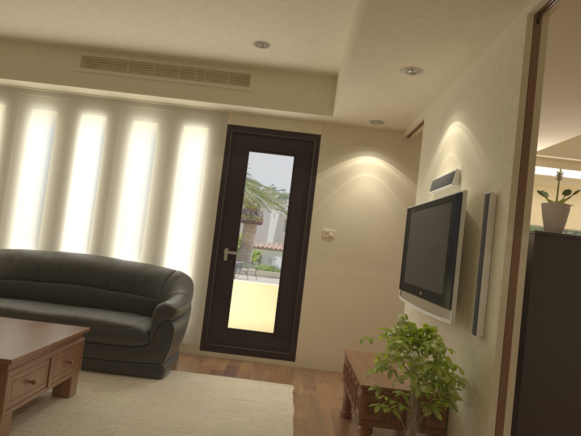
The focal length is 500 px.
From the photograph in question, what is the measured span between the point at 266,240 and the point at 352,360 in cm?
208

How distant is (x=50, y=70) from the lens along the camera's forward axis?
5.14m

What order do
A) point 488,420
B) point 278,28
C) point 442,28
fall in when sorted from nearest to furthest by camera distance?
1. point 488,420
2. point 442,28
3. point 278,28

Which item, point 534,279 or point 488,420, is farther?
point 534,279

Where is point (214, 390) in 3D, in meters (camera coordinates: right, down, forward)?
(-0.62, 1.41, 4.13)

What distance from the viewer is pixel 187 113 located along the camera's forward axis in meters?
5.40

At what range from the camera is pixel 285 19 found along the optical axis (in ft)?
12.9

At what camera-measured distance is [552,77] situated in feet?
11.2

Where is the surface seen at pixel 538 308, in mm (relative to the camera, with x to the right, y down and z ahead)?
(1322, 483, 2686)

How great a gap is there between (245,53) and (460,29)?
2.38m

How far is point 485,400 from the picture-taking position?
2.48 meters

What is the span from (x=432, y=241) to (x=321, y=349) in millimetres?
2373

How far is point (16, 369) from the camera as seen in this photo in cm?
278

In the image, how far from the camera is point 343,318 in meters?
5.29

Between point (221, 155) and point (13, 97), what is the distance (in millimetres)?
2326

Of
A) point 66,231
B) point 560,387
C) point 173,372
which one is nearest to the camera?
point 560,387

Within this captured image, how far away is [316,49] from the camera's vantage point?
4.44 m

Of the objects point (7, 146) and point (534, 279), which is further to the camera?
point (7, 146)

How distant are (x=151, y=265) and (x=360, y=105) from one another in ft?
8.45

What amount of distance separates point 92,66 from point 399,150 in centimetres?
340

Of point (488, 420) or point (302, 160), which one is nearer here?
point (488, 420)

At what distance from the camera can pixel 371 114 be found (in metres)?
4.87

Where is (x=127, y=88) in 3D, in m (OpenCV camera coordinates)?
(-1.66, -1.32, 5.13)
